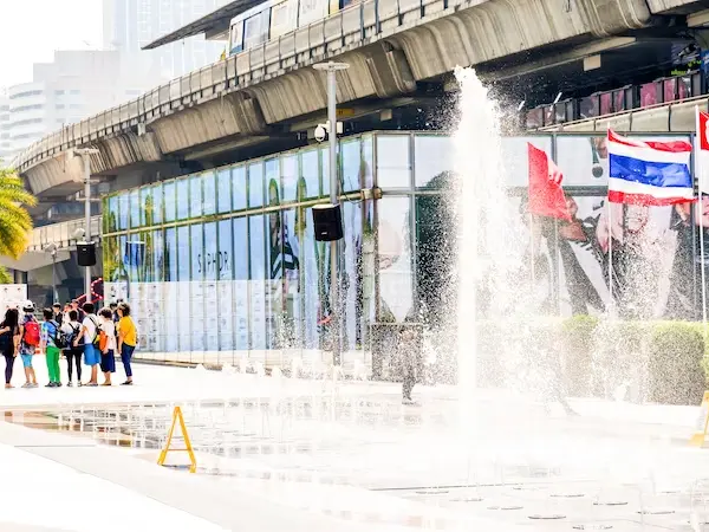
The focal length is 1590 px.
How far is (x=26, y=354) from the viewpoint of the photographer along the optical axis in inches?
1286

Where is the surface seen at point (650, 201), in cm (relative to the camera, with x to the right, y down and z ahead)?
(571, -124, 3058)

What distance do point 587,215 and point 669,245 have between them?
1.87 metres

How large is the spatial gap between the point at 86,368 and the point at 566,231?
14135mm

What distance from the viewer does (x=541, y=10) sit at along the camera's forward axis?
152 feet

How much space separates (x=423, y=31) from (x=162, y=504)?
4014 centimetres

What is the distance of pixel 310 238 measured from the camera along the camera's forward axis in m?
36.6

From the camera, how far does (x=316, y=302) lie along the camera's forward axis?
1428 inches

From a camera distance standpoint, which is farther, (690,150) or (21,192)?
(21,192)

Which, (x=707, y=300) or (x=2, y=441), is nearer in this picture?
(x=2, y=441)

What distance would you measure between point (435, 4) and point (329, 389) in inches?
908

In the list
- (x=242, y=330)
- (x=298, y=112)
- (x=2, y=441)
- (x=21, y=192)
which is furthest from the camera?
(x=21, y=192)

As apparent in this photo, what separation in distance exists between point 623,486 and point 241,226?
92.2ft

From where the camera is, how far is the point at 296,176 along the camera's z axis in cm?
3731

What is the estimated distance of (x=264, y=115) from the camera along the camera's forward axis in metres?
66.7

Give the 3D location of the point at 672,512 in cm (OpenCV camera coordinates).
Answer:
(233, 180, 1161)

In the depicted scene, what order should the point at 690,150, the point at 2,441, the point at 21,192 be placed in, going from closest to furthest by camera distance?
the point at 2,441 → the point at 690,150 → the point at 21,192

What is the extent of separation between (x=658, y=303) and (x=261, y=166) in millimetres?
10847

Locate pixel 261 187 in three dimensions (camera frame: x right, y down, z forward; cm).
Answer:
(-231, -196, 3953)

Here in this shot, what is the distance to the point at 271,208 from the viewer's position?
3884 centimetres

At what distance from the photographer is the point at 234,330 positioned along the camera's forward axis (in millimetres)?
40344

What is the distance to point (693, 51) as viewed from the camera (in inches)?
1893
